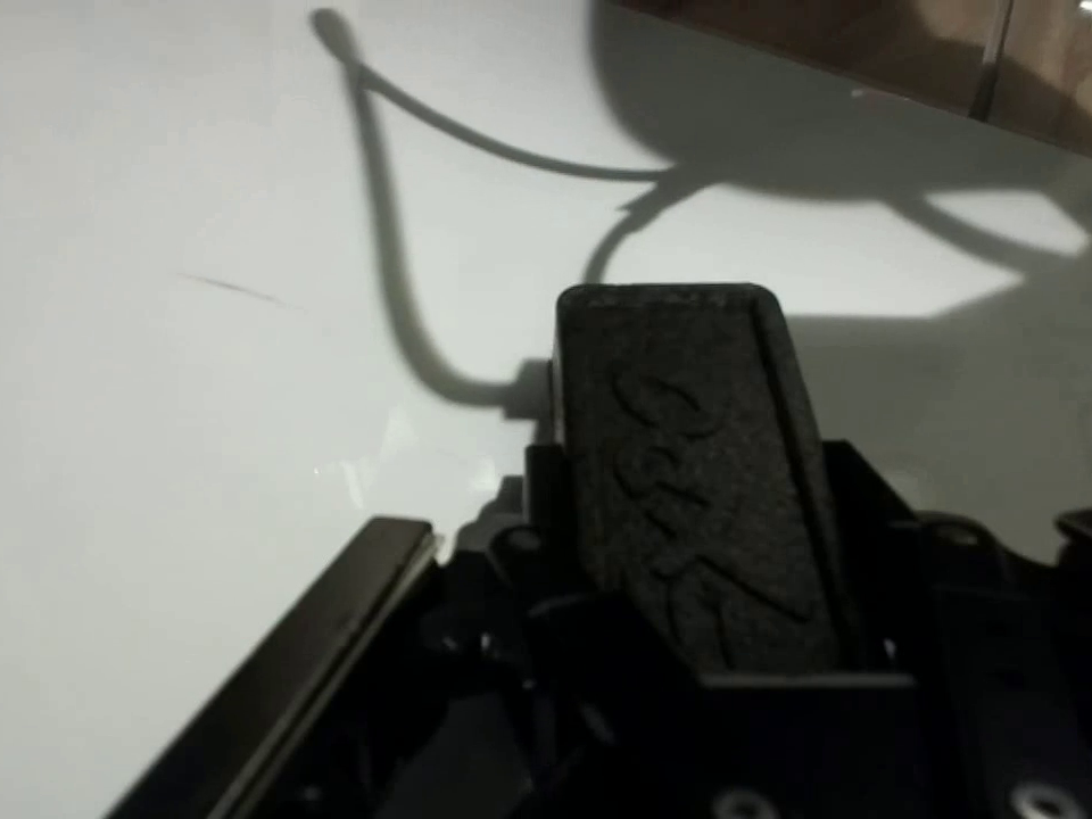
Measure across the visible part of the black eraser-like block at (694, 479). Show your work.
Physical span ≈ 4.5 cm
Edge pixels: (573, 503), (820, 456)
Span in pixels = sqrt((820 - 573)^2 + (503 - 456)^2) = 251 px
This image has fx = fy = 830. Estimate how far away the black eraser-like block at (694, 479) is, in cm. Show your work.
Distance from the camera = focal length * physical span / span in pixels = 830 * 4.5 / 251 = 14.9 cm
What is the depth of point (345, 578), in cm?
11.1
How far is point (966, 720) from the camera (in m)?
0.082
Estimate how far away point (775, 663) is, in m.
0.125
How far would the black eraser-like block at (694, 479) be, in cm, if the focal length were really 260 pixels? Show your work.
Distance from the camera = focal length * physical span / span in pixels = 260 * 4.5 / 251 = 4.7 cm
